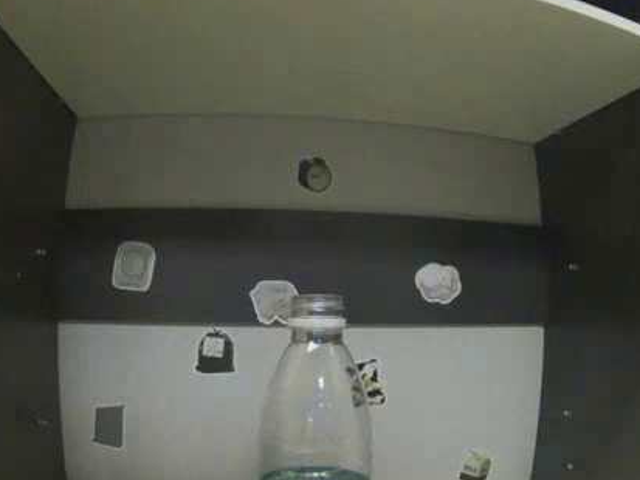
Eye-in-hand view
* **the spot at (501, 222) range from camera:** 49.6 centimetres.
* **sensor-to-spot at (151, 138) distance:** 45.2 centimetres.
* **direct distance the spot at (347, 112)–the spot at (501, 222):** 20.1 centimetres.
* **camera range to the spot at (86, 290):** 41.2 centimetres.
